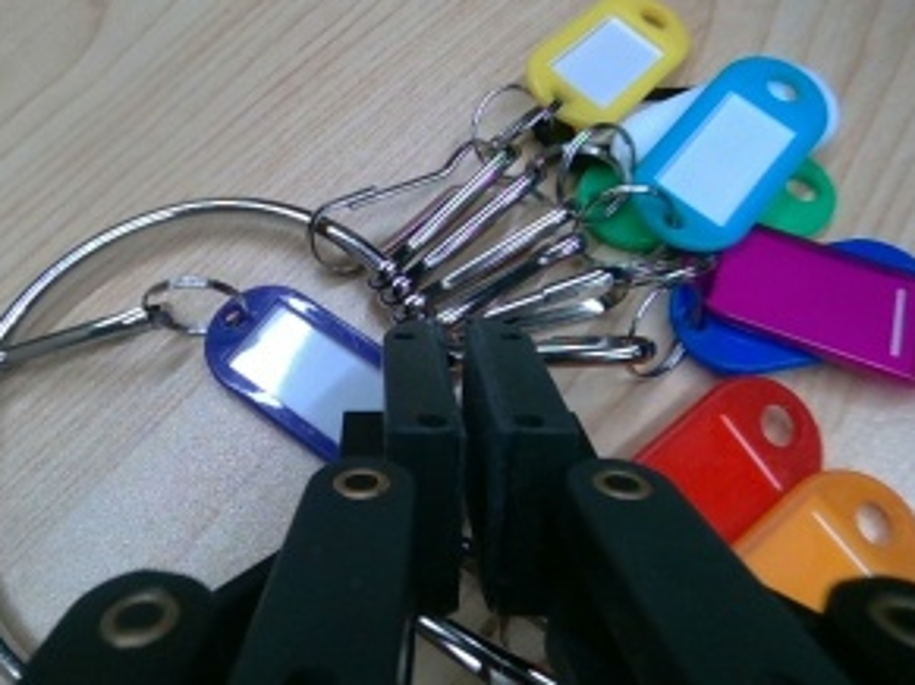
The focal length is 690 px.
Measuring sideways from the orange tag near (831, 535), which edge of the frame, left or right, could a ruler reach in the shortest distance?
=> right
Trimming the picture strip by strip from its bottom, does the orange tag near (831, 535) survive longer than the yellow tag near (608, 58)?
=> no
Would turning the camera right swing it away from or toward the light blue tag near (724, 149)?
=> toward
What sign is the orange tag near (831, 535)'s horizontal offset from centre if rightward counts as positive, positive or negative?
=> positive
